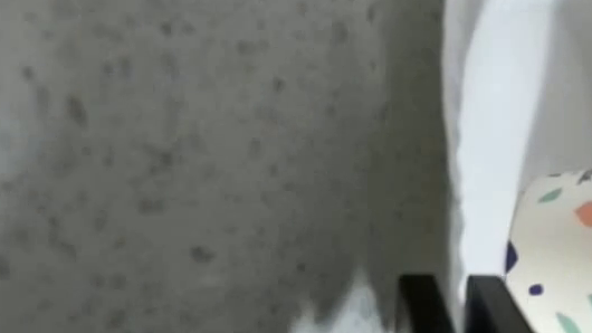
Prompt: what depth is the surface at (219,208) at
In centimetres, please. Reply in plain English.
Response: The distance from the camera to the surface at (219,208) is 13.0 centimetres.

Prompt: The surface at (193,59) is less than 30 centimetres from camera, true?
Response: Yes.

Prompt: Please report the distance between the lens and the surface at (244,16). In centimetres, please. Reply in plain English.
Response: Relative to the camera, the surface at (244,16) sits at a depth of 13.4 centimetres.

Prompt: The surface at (397,59) vs the surface at (287,316), which is nearer the lens? Reply in plain English.
Response: Of the two, the surface at (397,59) and the surface at (287,316), the one nearest the camera is the surface at (287,316).

Prompt: please estimate depth for the surface at (302,143)
In centimetres, please. Reply in plain English.
Response: The surface at (302,143) sits 14.8 centimetres from the camera.

Prompt: How long would a straight line from the surface at (244,16) to the surface at (237,331) be? In centimetres, please. Reply in plain English.
Response: The distance from the surface at (244,16) to the surface at (237,331) is 5.1 centimetres.

